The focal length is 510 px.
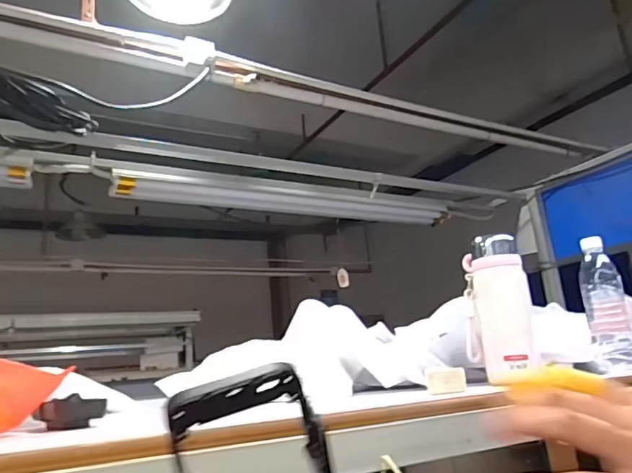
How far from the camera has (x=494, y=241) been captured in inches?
29.31

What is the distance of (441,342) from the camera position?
832 millimetres

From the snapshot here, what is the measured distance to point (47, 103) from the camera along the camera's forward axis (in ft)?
3.620

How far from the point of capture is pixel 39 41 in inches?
56.40

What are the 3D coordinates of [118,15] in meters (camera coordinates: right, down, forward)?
(-0.656, -0.735, 1.709)

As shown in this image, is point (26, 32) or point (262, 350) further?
point (26, 32)

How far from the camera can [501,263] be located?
2.457 feet

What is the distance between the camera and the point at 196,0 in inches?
67.04

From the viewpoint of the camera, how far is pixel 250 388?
0.907 feet

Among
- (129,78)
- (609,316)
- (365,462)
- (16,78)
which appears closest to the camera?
(365,462)

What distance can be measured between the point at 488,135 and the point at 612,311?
5.947 ft

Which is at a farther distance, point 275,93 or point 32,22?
point 275,93

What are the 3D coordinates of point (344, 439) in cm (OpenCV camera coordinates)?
(2.7, 19.4, 49.1)

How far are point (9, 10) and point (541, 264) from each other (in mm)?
2075

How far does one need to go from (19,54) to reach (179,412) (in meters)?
1.486

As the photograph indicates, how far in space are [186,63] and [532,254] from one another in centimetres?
159.3

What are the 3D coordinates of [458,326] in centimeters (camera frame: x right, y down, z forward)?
(21.8, 13.7, 78.5)

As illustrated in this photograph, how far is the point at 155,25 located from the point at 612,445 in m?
1.846

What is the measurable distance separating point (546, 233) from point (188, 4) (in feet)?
5.510

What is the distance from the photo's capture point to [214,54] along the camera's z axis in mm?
1668

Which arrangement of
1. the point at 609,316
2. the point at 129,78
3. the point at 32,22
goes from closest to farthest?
the point at 609,316 → the point at 32,22 → the point at 129,78

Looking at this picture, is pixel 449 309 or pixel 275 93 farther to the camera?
pixel 275 93

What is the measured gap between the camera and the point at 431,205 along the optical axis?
213.6cm
